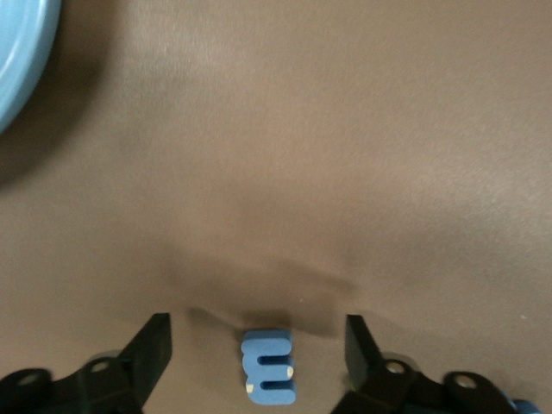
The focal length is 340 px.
distance left right from fingers to the blue plate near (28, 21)? Report lengths in m. Answer: Left by 0.076 meters.
How far is the blue plate from where the picture was taken? Report lengths in m. Answer: Around 0.115 meters.
